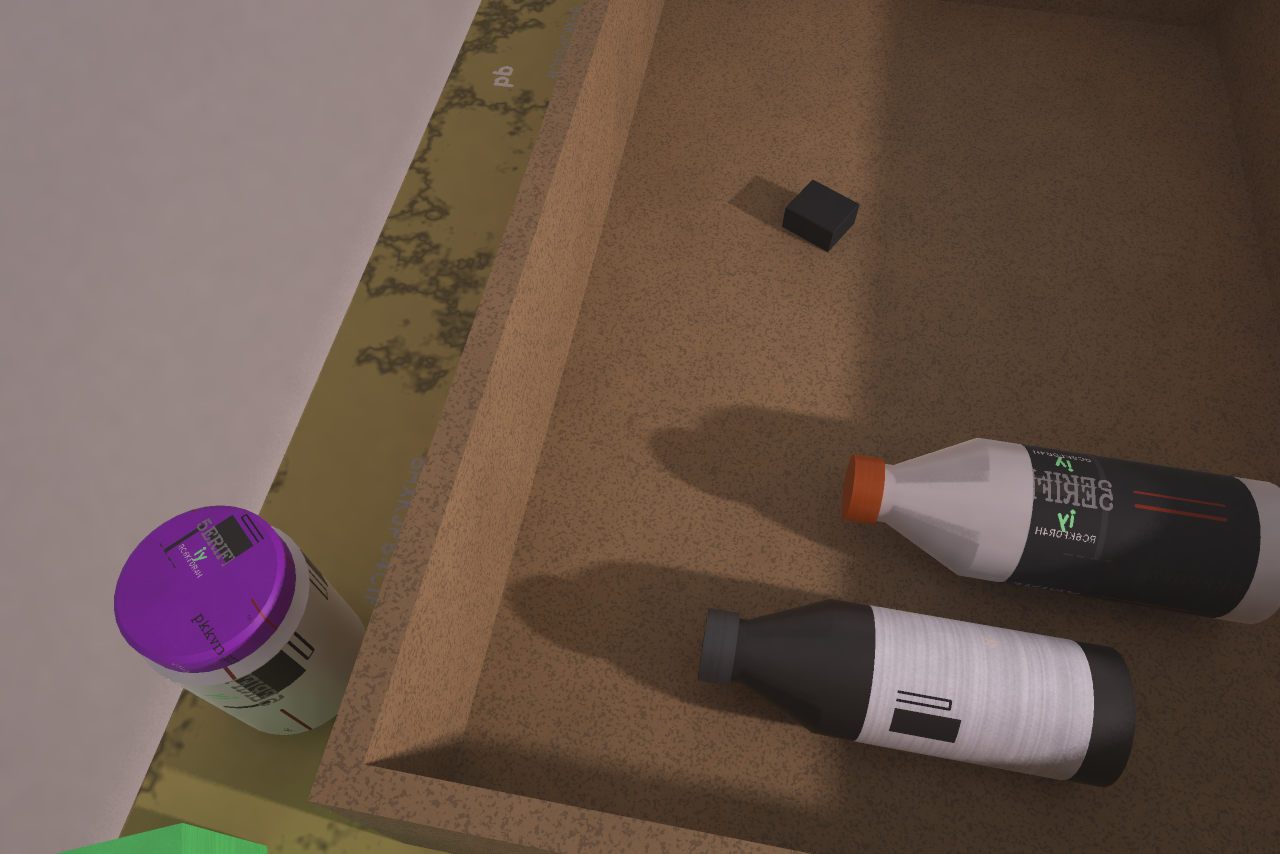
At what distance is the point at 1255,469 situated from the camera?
441 mm

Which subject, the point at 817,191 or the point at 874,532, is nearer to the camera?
the point at 874,532

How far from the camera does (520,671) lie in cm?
39.2

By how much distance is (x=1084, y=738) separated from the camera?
1.084 feet

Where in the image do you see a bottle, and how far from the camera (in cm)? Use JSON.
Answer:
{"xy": [1083, 525], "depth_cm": 36.3}

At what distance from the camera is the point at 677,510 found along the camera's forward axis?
0.43 m

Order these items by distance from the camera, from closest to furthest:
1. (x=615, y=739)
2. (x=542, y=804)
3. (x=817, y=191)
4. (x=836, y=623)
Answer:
1. (x=542, y=804)
2. (x=836, y=623)
3. (x=615, y=739)
4. (x=817, y=191)

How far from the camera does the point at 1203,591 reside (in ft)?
1.20

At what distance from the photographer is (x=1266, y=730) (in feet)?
1.24

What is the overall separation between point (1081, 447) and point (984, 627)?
0.465 feet

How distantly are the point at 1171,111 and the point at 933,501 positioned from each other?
371mm

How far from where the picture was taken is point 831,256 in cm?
51.1

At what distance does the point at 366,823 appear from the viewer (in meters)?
0.29

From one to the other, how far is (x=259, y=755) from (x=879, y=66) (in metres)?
0.54

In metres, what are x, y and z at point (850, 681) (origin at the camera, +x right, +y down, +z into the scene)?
(0.080, 0.096, 0.338)

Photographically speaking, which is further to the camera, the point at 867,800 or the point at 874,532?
the point at 874,532

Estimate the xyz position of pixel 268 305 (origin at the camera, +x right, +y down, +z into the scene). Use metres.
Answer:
(-0.557, -0.182, 1.338)

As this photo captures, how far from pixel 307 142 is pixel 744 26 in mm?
1119
